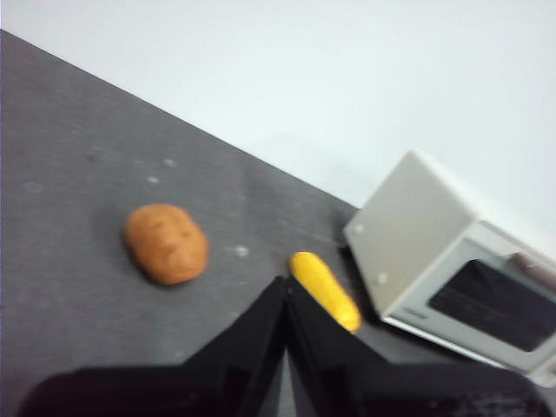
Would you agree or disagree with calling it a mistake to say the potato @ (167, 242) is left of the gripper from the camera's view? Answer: disagree
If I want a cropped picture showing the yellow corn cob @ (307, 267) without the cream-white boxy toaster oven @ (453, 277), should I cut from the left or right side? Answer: right
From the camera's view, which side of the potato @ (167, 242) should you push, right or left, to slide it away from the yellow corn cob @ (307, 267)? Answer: right
